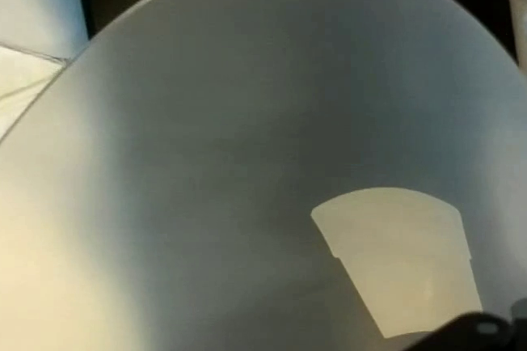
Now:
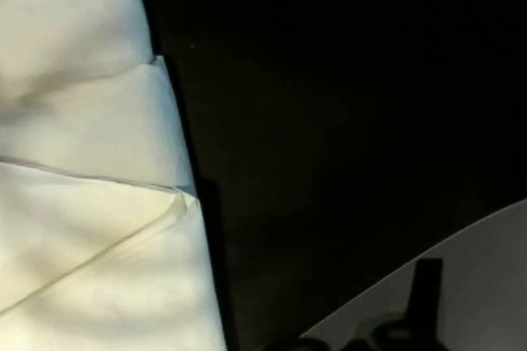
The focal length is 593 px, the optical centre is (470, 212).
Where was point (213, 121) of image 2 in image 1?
[111, 3]
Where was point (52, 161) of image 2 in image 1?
out of view
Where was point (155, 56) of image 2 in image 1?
out of view
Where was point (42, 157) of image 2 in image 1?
out of view
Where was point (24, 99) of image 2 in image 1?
out of view
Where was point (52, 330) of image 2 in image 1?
out of view
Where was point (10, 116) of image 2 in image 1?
out of view
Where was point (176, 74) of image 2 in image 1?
out of view
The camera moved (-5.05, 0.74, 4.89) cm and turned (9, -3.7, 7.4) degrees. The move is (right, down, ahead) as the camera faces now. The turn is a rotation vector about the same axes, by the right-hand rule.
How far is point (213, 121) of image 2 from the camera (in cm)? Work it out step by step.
Same point in image 1: (111, 3)
Lens distortion: small
With the camera's turn undone = (111, 3) rotated by (-9, 3.7, -7.4) degrees = (156, 150)
Parallax in x = 156 − 213 = -57 px
Pixels from centre = 156 − 470 = -314 px
Depth = (focal length × move right − pixels from centre × move ahead) ÷ parallax = (593 × (-5.05) − (-314) × 4.89) ÷ (-57) = (-2994.65 − (-1535.46)) ÷ (-57) = -1459.19 ÷ (-57) = 25.6 cm
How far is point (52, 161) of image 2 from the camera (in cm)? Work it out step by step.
Same point in image 1: out of view, so can't triangulate
Depth ≈ 22.0 cm
